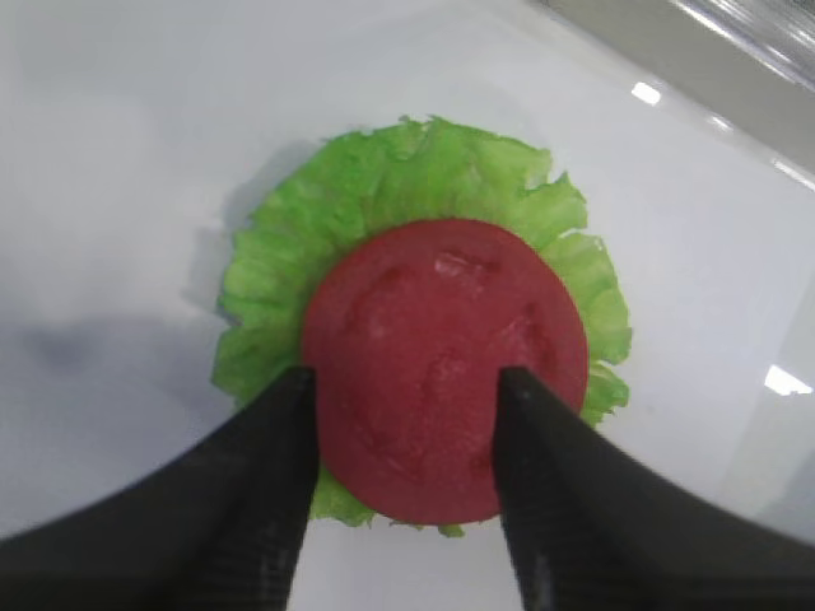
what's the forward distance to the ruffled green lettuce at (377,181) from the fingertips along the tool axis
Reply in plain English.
In the gripper's forward direction, the gap from the tips to the ruffled green lettuce at (377,181) measures 6.5 centimeters.
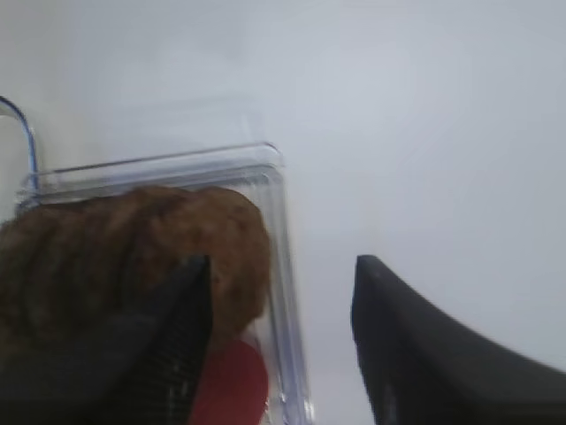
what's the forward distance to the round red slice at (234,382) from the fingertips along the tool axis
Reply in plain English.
In the gripper's forward direction, the gap from the tips to the round red slice at (234,382) measures 9.5 centimeters.
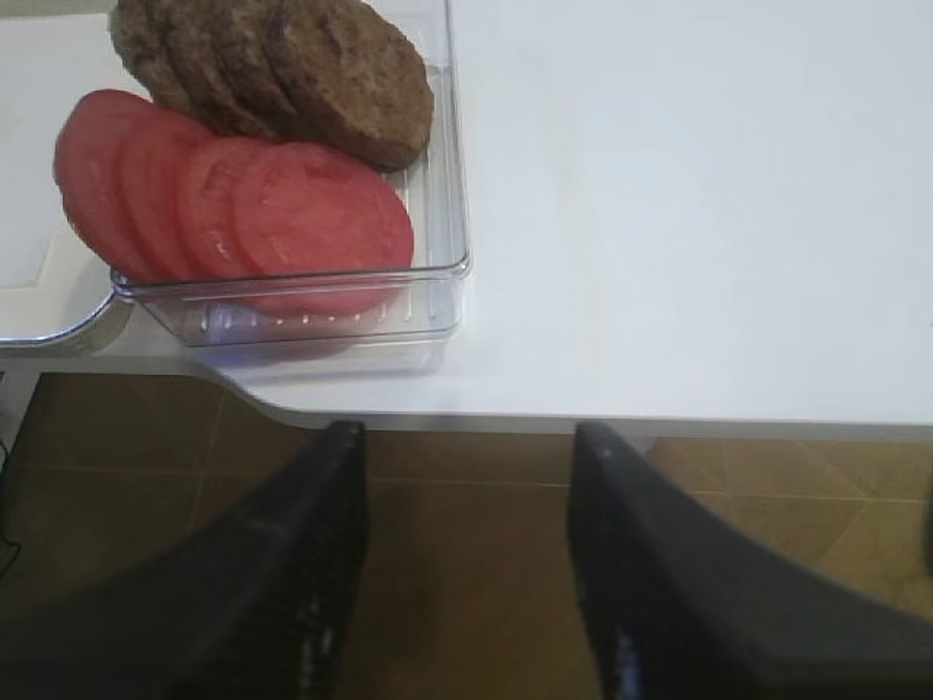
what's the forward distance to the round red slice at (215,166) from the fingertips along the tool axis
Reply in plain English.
In the gripper's forward direction, the gap from the tips to the round red slice at (215,166) measures 19.2 centimeters.
